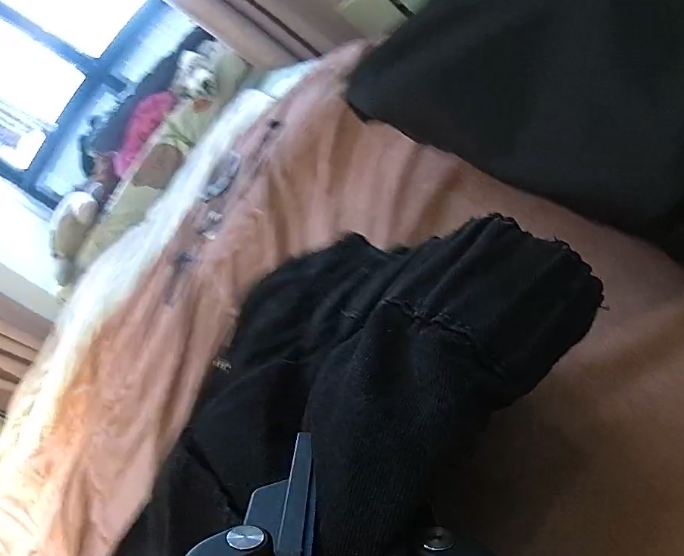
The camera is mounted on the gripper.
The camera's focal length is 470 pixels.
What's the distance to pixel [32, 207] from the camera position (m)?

Around 1.963 metres

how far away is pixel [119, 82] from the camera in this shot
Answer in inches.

Around 81.2 inches

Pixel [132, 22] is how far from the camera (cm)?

Around 197.4 centimetres

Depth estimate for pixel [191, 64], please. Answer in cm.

Around 151.5 centimetres

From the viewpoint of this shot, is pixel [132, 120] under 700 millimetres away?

No

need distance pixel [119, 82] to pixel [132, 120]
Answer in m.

Around 0.670 metres

